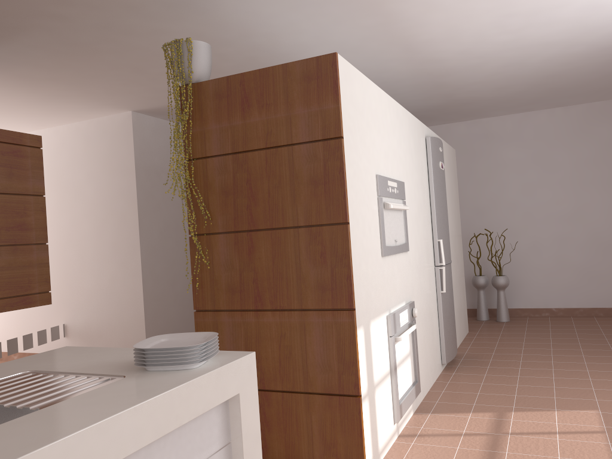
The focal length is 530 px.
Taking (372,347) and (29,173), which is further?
(29,173)

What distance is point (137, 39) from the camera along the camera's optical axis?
343 cm

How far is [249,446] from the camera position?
5.25 feet

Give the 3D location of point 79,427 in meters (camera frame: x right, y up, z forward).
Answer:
(-0.45, -0.39, 1.06)

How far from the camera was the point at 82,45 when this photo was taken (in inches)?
136

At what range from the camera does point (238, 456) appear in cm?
157

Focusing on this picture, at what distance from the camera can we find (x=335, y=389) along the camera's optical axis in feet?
8.17

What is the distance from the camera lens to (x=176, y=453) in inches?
53.2

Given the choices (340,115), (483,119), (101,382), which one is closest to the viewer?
(101,382)

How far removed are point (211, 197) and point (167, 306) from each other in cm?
301

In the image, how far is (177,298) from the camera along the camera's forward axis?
18.4ft

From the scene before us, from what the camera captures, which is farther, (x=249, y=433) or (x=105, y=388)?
(x=249, y=433)

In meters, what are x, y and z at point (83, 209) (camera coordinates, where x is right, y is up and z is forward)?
(-2.29, 0.21, 5.44)

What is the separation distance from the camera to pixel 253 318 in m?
2.67

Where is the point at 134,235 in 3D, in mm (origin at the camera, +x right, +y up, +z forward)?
(-1670, -61, 5171)

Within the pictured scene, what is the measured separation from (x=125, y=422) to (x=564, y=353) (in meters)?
4.36

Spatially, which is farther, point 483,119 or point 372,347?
point 483,119

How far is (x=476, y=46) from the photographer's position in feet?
13.1

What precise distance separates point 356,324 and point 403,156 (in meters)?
1.49

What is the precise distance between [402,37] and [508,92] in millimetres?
2242

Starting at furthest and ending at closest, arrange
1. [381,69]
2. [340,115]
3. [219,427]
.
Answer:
[381,69] → [340,115] → [219,427]

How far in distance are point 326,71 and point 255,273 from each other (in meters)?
1.04

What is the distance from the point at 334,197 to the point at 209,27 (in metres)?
1.57
